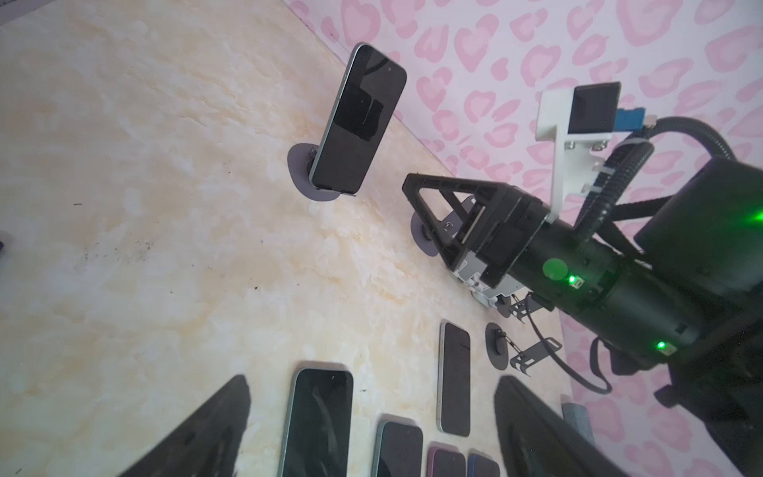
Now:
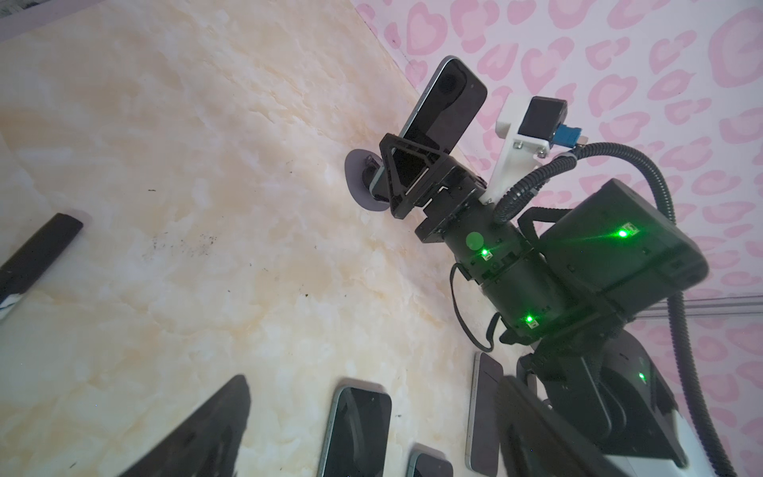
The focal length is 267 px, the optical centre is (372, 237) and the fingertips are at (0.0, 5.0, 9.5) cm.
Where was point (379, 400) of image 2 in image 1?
[344, 378]
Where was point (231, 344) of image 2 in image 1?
[179, 342]
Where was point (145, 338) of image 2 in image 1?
[84, 345]
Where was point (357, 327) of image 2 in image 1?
[313, 312]
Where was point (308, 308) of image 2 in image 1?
[258, 300]
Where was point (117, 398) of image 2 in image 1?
[59, 404]
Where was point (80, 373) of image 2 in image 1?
[17, 385]
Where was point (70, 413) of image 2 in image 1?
[11, 424]
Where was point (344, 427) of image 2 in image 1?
[304, 407]
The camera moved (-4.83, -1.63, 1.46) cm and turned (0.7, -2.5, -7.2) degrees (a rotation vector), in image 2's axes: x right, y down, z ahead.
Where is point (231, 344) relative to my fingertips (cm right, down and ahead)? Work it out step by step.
Same point in image 1: (179, 342)
Lens distortion: small
Corrected for the turn = (179, 342) rotated by (-0.7, 2.5, 7.2) degrees = (184, 319)
Parallax in x = 184 − 231 = -47 px
Pixels from centre = 184 − 372 = -188 px
Depth = (focal length × move right − pixels from centre × move ahead) / parallax = (267 × (-4.83) − (-188) × 1.46) / (-47) = (-1289.61 − (-274.48)) / (-47) = -1015.13 / (-47) = 21.6 cm
Right of the camera ≈ -11.3 cm
Down from the camera ≈ 8.1 cm
From the fingertips = (right, down, depth) − fingertips = (-11.3, 8.1, 21.6) − (0.0, 5.0, 9.5) = (-11.3, 3.1, 12.1) cm
Between the fingers? no
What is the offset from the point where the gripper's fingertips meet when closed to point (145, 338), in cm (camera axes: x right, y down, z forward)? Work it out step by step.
Same point in image 1: (84, 345)
Lens distortion: small
Corrected for the turn = (84, 345) rotated by (-0.7, 2.5, 7.2) degrees = (96, 309)
Parallax in x = 96 − 145 = -49 px
Pixels from centre = 96 − 372 = -276 px
Depth = (focal length × move right − pixels from centre × move ahead) / parallax = (267 × (-4.83) − (-276) × 1.46) / (-49) = (-1289.61 − (-402.96)) / (-49) = -886.65 / (-49) = 18.1 cm
Right of the camera ≈ -15.5 cm
Down from the camera ≈ 6.4 cm
From the fingertips = (right, down, depth) − fingertips = (-15.5, 6.4, 18.1) − (0.0, 5.0, 9.5) = (-15.5, 1.4, 8.6) cm
Between the fingers? no
